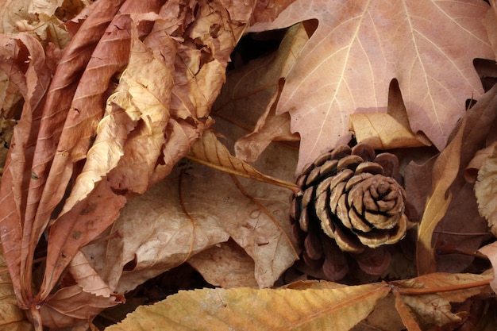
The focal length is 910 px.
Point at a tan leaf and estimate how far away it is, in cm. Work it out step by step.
Pixel: (260, 95)
Opposite edges: (238, 157), (295, 25)
Size in the image = sqrt((295 - 238)^2 + (157 - 25)^2) = 144 px
Actual size ≈ 6.7 cm
Depth = focal length * actual size / size in the image = 910 * 6.7 / 144 = 42.3 cm
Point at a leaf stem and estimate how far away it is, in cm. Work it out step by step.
Pixel: (247, 175)
Opposite edges: (185, 156), (299, 189)
Size in the image = sqrt((299 - 185)^2 + (189 - 156)^2) = 119 px
Actual size ≈ 5.3 cm
Depth = focal length * actual size / size in the image = 910 * 5.3 / 119 = 40.5 cm
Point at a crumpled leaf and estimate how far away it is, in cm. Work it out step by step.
Pixel: (203, 226)
Opposite edges: (86, 252), (287, 207)
Size in the image = sqrt((287 - 86)^2 + (252 - 207)^2) = 206 px
Actual size ≈ 9.2 cm
Depth = focal length * actual size / size in the image = 910 * 9.2 / 206 = 40.6 cm
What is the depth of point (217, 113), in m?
0.433
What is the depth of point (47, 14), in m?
0.410
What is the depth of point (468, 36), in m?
0.412
